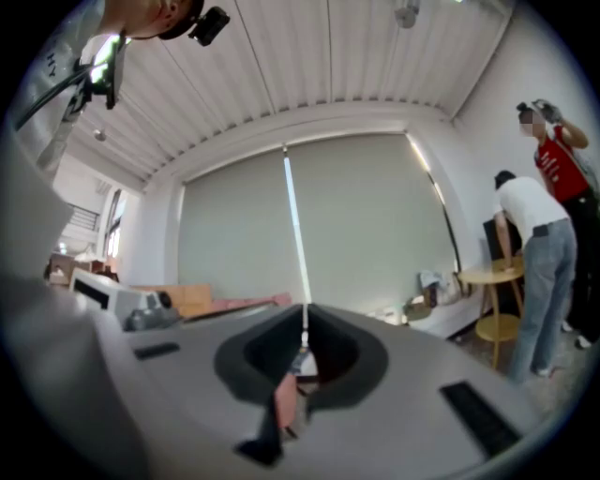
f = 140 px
**Question:** What distance separates pixel <245, 214> from the camera?
**Answer:** 4.9 ft

**Question:** Based on this photo, what's the distance between pixel <245, 214> and pixel <413, 187>?
**Answer:** 6.2 ft

**Question:** Depth estimate for pixel <396, 187>, please.
**Answer:** 4.3 ft

**Question:** Estimate depth: pixel <363, 229>.
**Answer:** 4.1 ft

**Question:** Report the depth value at pixel <274, 133>.
**Answer:** 4.9 ft

**Question:** Give me the range from the camera to pixel <413, 187>.
**Answer:** 4.2 ft

**Question:** What's the distance to pixel <359, 187> from the camera position?
**Answer:** 4.5 ft

**Question:** Is pixel <183, 268> nearer than 10 ft to the camera or not? (yes/no)
**Answer:** Yes

